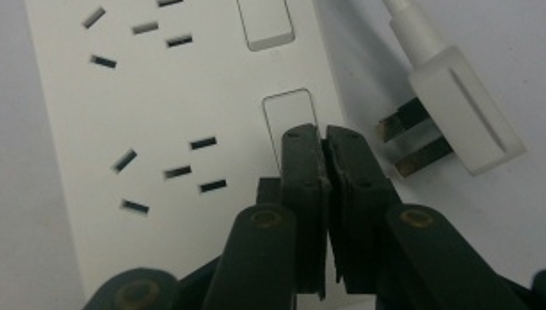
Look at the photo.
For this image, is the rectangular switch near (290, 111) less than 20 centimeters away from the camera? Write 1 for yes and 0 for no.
1

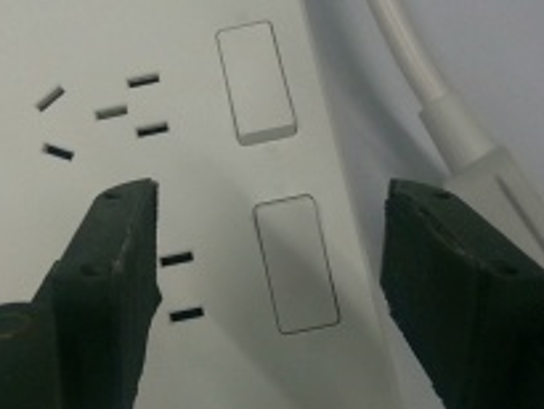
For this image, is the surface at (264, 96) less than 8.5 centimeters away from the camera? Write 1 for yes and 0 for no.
0

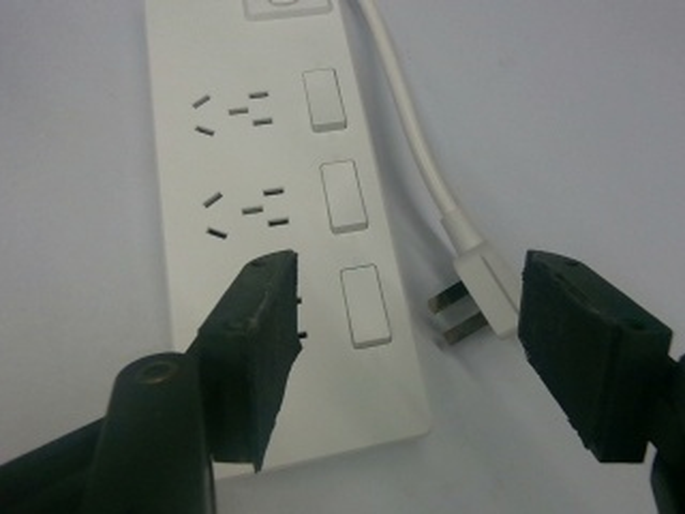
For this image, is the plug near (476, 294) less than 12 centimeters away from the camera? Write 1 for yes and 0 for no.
0

